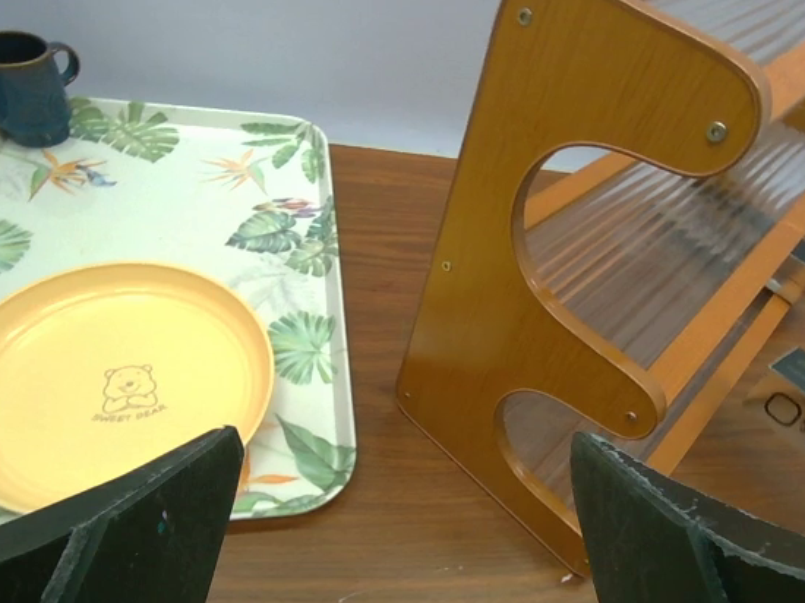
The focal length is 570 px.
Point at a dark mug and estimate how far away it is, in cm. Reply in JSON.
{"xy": [13, 70], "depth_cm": 47.0}
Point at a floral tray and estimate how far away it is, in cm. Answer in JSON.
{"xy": [212, 192], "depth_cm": 53.4}
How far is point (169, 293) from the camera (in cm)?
43.4
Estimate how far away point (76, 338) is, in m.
0.400
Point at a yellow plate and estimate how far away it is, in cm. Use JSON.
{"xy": [101, 366], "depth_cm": 39.4}
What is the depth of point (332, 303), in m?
0.474
